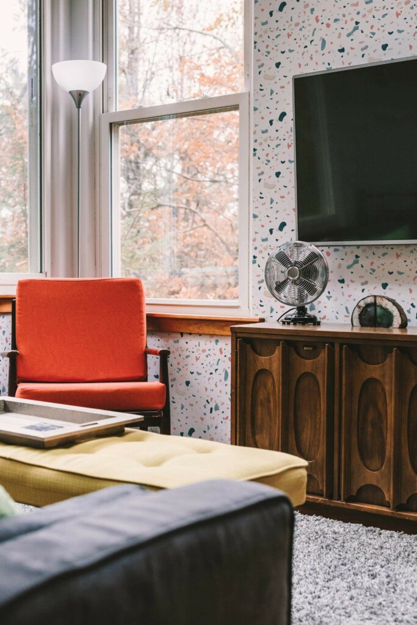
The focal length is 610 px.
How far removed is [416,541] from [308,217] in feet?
4.79

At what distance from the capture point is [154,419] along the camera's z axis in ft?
9.36

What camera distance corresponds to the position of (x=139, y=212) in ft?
11.8

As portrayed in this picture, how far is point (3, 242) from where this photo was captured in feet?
11.9

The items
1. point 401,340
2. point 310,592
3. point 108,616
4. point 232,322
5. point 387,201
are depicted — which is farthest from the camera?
point 232,322

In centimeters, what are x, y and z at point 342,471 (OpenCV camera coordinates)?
(51, 61, 232)

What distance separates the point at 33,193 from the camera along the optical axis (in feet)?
12.1

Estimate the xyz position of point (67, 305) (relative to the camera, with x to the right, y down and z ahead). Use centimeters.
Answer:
(-73, -4, 315)

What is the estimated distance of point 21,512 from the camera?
2434mm

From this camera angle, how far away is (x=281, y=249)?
108 inches

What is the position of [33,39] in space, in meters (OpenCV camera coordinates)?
(-1.05, -1.64, 3.65)

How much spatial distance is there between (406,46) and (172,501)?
258 cm

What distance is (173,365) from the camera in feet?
11.1

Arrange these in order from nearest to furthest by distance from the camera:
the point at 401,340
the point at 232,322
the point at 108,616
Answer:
the point at 108,616
the point at 401,340
the point at 232,322

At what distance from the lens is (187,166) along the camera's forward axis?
3430 millimetres

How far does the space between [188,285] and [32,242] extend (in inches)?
40.9

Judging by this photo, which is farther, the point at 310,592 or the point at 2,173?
the point at 2,173

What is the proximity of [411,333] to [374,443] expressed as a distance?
1.43 feet

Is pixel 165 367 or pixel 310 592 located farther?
pixel 165 367

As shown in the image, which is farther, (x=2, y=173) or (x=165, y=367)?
(x=2, y=173)

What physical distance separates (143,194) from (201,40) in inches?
35.8

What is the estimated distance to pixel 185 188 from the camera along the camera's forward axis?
11.3 ft

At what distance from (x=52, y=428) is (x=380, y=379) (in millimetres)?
1220
